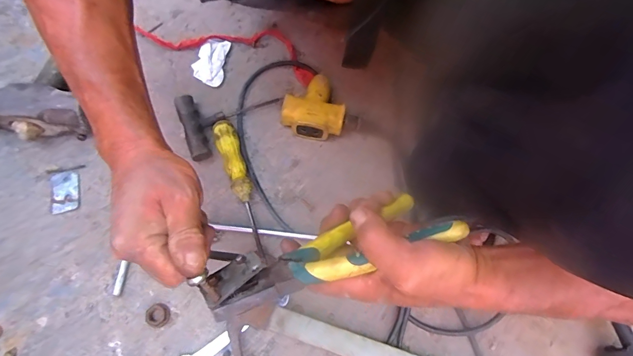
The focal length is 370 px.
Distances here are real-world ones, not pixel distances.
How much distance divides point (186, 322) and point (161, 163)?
230 mm

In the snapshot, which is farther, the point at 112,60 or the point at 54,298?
the point at 54,298

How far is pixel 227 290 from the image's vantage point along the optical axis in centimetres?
27.6

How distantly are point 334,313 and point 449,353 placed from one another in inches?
5.50

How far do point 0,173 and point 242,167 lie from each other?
31.6 cm

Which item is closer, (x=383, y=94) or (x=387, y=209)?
(x=387, y=209)

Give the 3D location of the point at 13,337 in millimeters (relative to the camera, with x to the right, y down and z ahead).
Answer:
(-333, 176, 406)

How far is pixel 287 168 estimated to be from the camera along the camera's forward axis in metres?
0.50

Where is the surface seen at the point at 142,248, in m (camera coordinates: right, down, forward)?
(-0.122, 0.049, 0.258)

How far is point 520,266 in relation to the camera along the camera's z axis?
0.27 meters

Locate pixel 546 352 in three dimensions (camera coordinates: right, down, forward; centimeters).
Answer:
(27.0, 20.5, 43.4)

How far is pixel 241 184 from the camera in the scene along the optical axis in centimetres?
45.2

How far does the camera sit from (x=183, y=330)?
0.42m

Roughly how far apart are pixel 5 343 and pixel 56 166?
0.21 metres

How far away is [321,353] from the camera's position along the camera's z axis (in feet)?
1.38

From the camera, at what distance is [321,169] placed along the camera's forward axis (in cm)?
50.2

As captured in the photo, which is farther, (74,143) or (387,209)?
(74,143)

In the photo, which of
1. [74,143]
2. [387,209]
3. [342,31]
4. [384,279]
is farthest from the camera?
[342,31]

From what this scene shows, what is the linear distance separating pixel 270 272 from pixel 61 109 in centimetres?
36.8

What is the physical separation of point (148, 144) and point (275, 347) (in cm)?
27.0

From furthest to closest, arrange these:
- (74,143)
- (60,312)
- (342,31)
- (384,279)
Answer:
(342,31)
(74,143)
(60,312)
(384,279)

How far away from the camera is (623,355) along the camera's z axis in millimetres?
397

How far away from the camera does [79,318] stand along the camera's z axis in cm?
41.7
